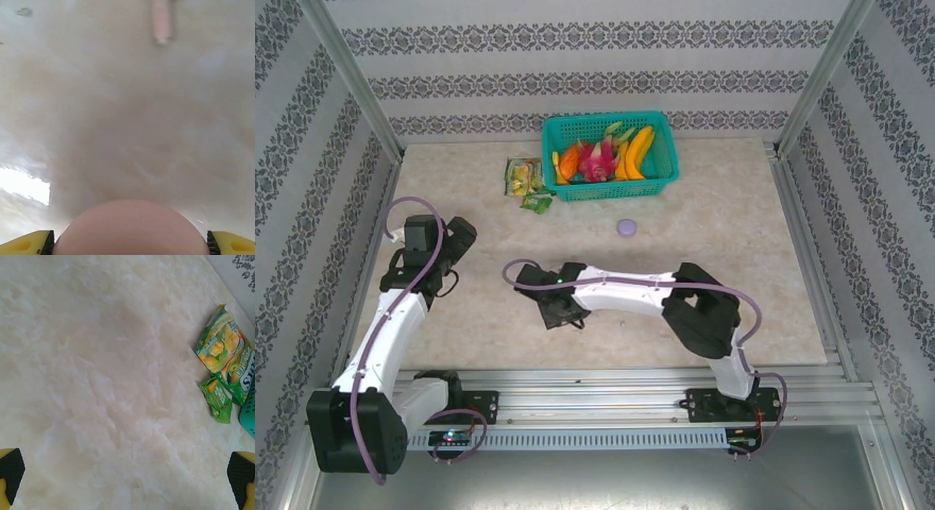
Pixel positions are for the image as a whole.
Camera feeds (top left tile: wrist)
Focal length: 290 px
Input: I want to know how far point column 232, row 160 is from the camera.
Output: approx. 11.3 cm
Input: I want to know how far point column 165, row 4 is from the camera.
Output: approx. 10.0 cm
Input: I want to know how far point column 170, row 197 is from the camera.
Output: approx. 11.6 cm
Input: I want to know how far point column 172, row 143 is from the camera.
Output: approx. 11.2 cm
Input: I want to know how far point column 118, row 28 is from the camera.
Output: approx. 10.6 cm
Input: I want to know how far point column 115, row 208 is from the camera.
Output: approx. 8.0 cm
